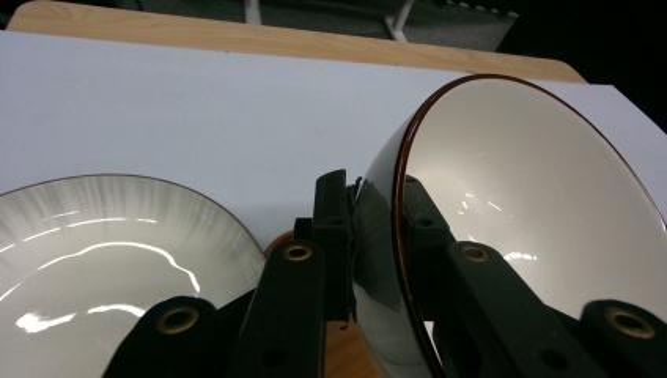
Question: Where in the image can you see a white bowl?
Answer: [521, 207]

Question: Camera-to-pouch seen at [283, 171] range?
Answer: not in the image

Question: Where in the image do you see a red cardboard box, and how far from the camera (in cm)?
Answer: red cardboard box not visible

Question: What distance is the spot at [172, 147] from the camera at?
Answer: 26.5 centimetres

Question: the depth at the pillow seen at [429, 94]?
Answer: no pillow in this image

